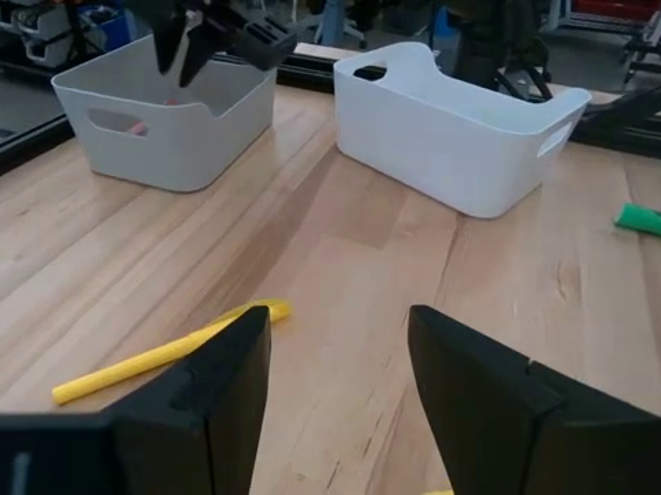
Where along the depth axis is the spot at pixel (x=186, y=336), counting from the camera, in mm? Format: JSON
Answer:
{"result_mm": 264}
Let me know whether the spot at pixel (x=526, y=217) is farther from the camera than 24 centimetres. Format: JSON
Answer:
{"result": true}
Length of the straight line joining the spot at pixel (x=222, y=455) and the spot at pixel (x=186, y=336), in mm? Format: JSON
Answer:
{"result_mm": 213}
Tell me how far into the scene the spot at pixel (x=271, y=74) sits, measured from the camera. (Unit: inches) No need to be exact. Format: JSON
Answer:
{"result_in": 18}
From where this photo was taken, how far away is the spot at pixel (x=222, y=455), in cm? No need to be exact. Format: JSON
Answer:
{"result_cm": 6}
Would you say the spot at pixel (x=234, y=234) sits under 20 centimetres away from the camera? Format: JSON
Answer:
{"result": false}
